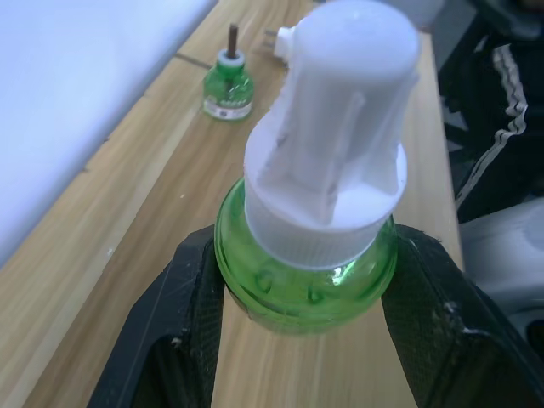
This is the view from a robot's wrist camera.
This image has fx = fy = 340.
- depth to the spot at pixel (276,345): 224 mm
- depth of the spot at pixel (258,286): 69 mm
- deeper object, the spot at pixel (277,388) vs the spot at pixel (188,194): the spot at pixel (188,194)
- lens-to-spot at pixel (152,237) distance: 252 mm
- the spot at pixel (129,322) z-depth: 61 mm
